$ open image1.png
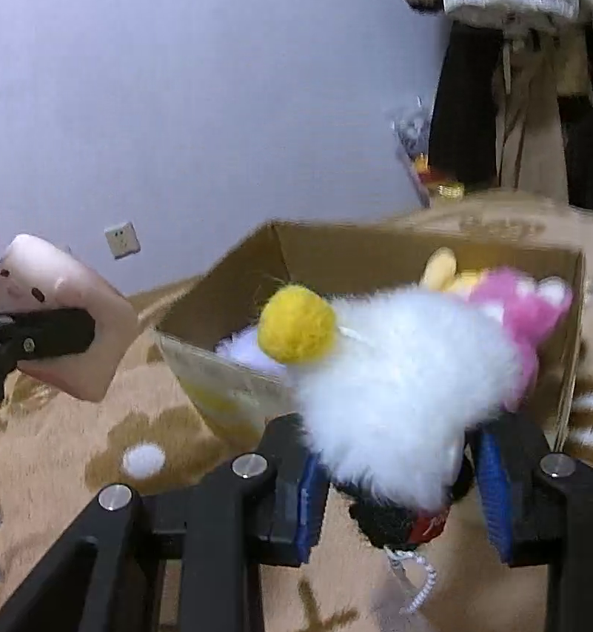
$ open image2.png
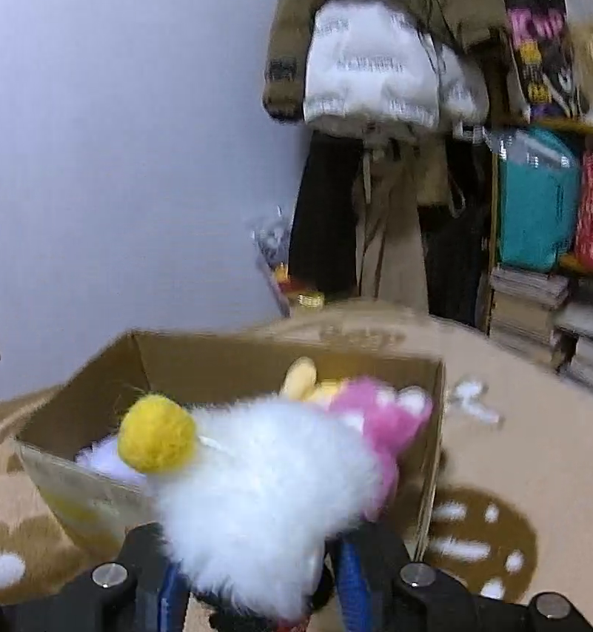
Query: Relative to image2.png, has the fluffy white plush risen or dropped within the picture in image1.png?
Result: risen
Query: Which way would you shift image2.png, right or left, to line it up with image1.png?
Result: right
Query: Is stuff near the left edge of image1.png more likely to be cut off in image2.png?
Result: yes
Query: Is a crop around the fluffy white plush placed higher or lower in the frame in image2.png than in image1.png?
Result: lower
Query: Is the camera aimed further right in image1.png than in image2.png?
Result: no
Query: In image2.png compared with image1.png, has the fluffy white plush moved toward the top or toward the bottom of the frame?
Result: toward the bottom
